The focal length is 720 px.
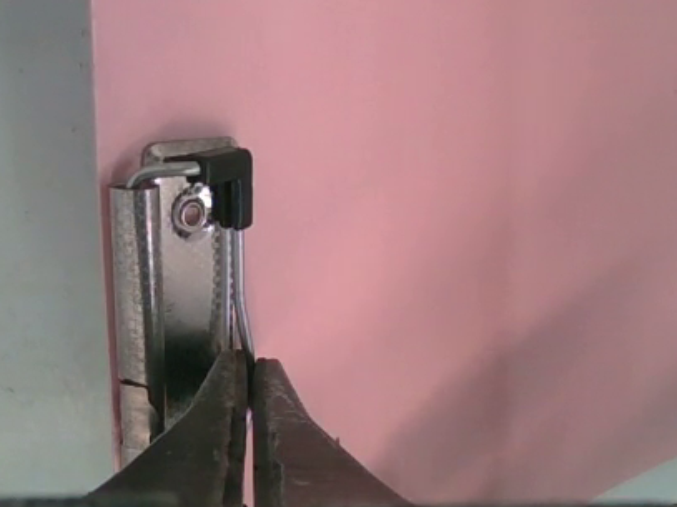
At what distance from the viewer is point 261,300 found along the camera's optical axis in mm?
209

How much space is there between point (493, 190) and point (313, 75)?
8.2cm

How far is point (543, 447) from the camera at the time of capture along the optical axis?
30.6cm

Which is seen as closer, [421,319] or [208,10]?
[208,10]

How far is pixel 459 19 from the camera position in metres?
0.228

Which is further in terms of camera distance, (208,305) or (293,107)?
(293,107)

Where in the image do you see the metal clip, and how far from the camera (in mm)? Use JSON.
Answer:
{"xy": [173, 275], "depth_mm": 138}

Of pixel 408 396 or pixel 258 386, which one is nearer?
pixel 258 386

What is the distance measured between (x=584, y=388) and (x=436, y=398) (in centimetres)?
8.0

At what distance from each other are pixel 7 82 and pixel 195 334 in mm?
124

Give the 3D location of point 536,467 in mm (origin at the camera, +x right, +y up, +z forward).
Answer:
(82, -91, 308)

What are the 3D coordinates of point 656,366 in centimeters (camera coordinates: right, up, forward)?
(13.8, -5.0, 32.7)

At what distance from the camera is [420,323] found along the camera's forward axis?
0.249m

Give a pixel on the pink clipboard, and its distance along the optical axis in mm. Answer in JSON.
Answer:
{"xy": [484, 167], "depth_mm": 247}

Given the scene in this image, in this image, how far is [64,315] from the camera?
24.0 cm

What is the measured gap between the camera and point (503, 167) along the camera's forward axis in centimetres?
25.2

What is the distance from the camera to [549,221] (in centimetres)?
27.3

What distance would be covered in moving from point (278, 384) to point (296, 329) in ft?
0.320

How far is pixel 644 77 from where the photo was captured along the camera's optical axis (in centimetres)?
28.0
